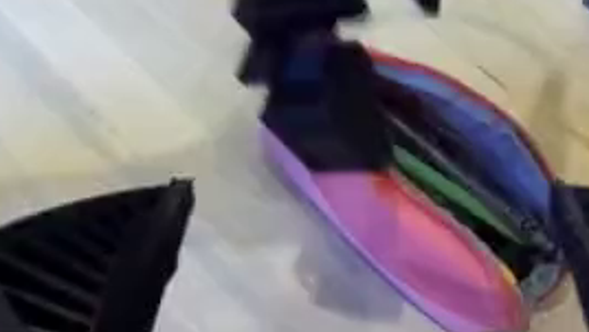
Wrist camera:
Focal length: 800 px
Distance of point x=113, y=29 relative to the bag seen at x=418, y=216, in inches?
Approximately 11.9 inches
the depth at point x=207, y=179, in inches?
Approximately 22.3 inches
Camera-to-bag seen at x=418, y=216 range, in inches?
Approximately 18.1 inches
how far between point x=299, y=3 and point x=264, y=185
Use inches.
Approximately 9.7 inches
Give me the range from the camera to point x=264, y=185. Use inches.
Approximately 22.1 inches
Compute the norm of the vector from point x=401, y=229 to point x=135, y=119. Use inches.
Approximately 8.9 inches
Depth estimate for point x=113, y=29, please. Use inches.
Approximately 24.8 inches
